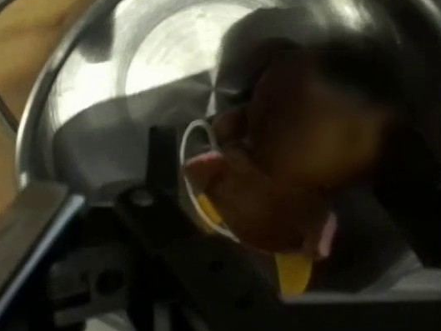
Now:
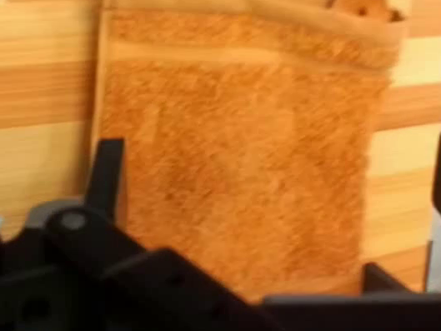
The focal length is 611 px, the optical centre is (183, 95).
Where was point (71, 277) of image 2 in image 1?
on the gripper
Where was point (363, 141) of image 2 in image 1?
out of view
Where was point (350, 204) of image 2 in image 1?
out of view
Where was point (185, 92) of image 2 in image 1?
out of view
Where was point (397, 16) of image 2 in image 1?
out of view
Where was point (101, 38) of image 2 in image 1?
out of view
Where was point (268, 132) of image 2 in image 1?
out of view
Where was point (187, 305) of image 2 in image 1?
on the gripper
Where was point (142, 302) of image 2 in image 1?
on the gripper
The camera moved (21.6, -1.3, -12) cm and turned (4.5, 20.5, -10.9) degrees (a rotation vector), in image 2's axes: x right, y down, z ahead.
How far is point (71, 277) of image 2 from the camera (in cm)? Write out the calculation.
Same point in image 1: it moves with the camera, so can't triangulate
Depth by eye ≈ 10.6 cm
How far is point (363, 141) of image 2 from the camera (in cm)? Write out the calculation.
Same point in image 1: out of view, so can't triangulate
Depth by eye ≈ 37.5 cm
